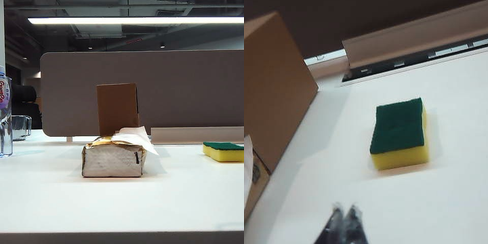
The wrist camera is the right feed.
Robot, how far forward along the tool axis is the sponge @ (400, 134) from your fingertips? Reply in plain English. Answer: Counting only the direction the gripper points, the sponge @ (400, 134) is ahead of the jaw tips by 24.7 cm.
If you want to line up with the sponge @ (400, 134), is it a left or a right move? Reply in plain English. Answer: With the gripper as reference, the sponge @ (400, 134) sits to the right.
